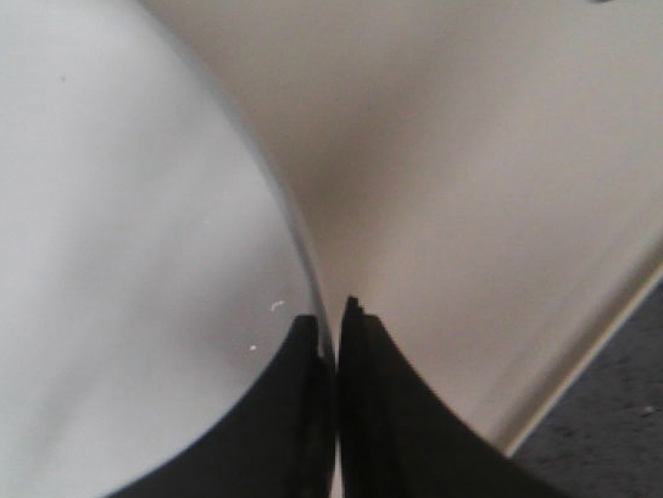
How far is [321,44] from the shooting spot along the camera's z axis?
0.24 m

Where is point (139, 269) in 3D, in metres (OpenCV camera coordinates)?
(-0.055, 0.006, 0.173)

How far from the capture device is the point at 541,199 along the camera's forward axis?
22.8 centimetres

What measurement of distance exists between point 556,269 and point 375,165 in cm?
8.0

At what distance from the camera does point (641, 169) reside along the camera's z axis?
223 millimetres

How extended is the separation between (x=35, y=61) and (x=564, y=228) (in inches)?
7.33

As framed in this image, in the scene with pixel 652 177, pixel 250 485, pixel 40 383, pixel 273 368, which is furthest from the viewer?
pixel 652 177

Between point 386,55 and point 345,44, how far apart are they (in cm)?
1.8

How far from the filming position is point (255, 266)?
16.3 cm

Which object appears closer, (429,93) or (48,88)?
(48,88)

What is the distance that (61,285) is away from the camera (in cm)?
17.9

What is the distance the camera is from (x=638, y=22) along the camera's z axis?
222 millimetres

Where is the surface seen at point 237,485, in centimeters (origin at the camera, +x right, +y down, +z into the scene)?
(-1.0, 2.5, 6.5)

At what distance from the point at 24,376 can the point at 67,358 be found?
1.5 cm

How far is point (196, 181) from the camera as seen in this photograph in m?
0.16

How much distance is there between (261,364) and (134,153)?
0.07 metres

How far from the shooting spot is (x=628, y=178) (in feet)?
0.73

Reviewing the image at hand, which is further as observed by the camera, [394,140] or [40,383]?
[394,140]

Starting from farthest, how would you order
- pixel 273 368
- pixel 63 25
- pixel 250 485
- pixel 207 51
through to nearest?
pixel 207 51
pixel 63 25
pixel 273 368
pixel 250 485

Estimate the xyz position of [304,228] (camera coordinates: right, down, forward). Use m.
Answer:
(-0.011, -0.008, 0.243)

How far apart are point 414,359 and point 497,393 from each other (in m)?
0.03

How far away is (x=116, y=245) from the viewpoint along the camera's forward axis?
173 millimetres
